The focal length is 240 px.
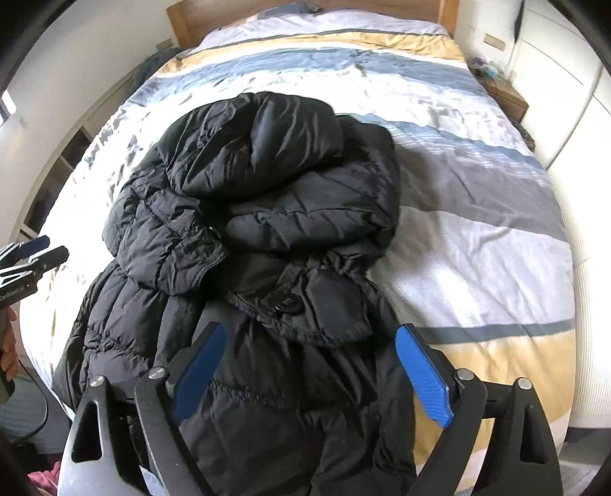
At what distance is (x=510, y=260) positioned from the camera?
0.297 m

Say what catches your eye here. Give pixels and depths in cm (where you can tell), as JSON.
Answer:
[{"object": "nightstand", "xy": [507, 96]}, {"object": "button", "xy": [284, 303], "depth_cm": 24.0}]

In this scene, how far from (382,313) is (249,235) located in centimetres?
17.7

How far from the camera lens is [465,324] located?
0.267 metres

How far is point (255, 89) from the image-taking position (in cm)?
55.9

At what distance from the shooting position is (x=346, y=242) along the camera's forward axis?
0.269m

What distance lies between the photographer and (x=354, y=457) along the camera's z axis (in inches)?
7.41

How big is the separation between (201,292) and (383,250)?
0.231 meters

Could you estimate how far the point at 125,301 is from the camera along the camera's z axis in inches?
10.04

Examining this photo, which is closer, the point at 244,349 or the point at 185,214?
the point at 244,349

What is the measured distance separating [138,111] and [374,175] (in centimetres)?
103.4

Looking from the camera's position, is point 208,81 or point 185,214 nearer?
point 185,214

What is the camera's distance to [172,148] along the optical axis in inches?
12.96

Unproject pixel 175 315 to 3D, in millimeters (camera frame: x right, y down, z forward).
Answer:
(-165, 66, 244)

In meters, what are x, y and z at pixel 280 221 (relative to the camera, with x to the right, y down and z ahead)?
(-0.036, -0.046, 0.272)

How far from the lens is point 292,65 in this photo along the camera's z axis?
0.619 m

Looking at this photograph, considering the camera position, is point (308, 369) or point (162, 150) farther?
point (162, 150)

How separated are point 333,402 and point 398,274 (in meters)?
0.184
